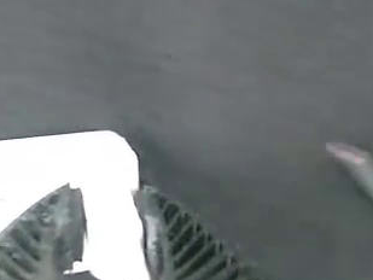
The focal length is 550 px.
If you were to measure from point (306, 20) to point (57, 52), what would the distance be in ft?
0.187

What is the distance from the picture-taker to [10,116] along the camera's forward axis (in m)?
0.128

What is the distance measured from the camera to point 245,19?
0.409ft

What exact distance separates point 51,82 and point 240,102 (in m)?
0.045

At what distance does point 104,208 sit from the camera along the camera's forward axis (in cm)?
12.2

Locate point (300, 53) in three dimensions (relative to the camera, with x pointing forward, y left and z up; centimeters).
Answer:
(12.8, -2.6, 2.0)

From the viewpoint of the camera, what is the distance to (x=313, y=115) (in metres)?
0.133

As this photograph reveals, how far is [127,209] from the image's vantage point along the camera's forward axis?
123 mm

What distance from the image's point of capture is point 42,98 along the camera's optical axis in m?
0.127

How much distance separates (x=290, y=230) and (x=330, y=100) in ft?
0.115

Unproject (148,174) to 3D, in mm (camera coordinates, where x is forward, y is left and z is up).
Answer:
(135, 9, -9)

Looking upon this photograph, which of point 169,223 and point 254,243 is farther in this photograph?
point 254,243

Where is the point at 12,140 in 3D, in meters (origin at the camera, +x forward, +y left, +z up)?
(0.130, 0.042, 0.000)

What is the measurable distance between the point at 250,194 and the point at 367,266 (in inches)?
1.51

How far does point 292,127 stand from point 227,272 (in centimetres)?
4.7

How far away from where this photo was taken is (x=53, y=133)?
13.0cm

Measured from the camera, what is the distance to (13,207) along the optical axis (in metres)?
0.126

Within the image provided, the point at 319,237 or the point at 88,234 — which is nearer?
the point at 88,234

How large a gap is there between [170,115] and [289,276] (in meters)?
0.055

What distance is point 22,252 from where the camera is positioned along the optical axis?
0.102m
